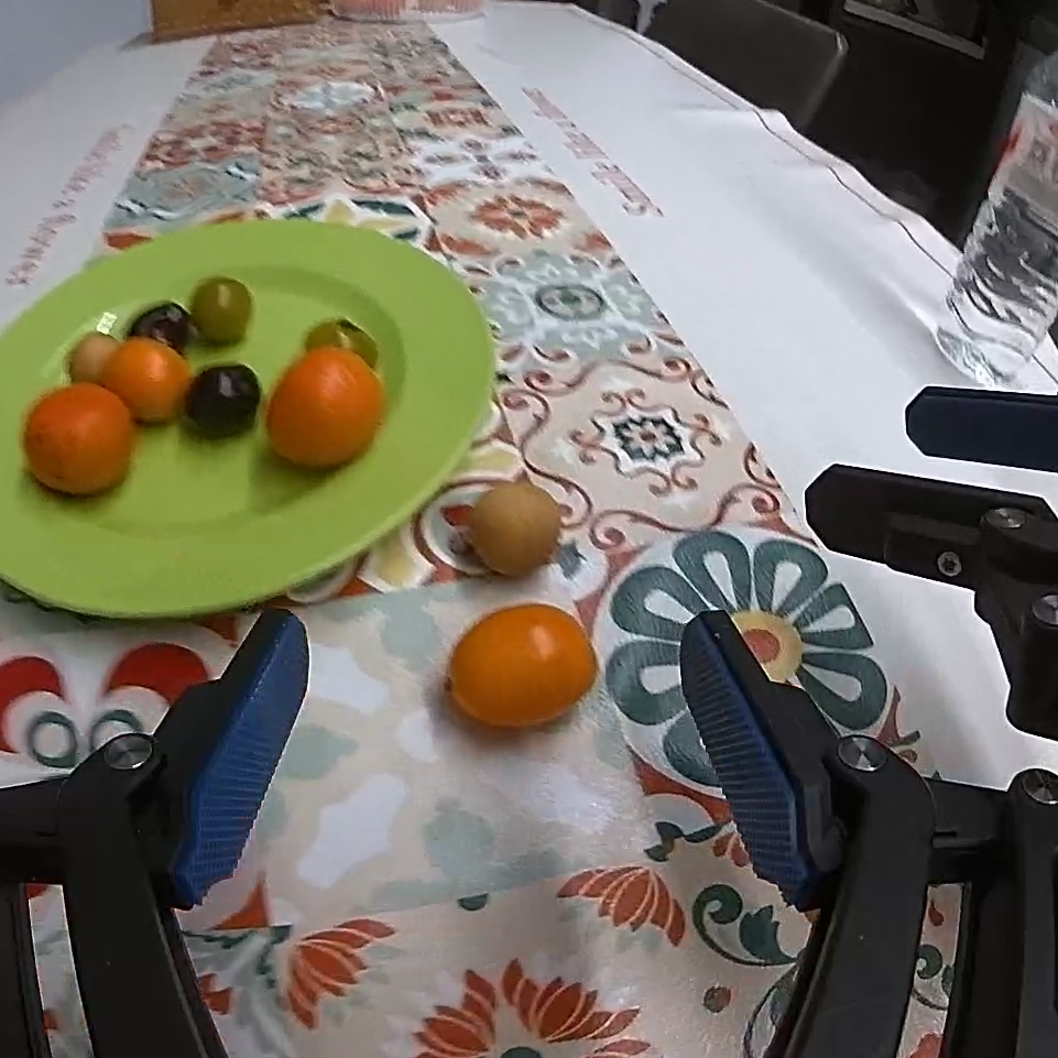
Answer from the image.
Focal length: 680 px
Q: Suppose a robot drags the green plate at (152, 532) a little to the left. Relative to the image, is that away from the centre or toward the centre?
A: away from the centre
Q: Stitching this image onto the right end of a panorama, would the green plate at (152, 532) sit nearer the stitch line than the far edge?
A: yes
